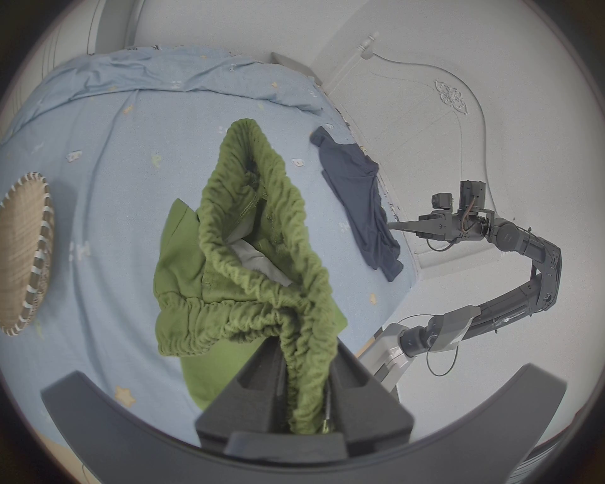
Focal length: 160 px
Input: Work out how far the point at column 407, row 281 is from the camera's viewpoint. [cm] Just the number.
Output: 62.2
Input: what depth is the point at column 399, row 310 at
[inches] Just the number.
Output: 21.1
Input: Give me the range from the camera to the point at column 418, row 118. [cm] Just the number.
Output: 56.7
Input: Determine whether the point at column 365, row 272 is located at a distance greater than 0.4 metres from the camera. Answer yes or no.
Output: Yes
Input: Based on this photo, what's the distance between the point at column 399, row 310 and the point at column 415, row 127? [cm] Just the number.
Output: 84.4
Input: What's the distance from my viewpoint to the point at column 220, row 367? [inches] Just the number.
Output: 8.1
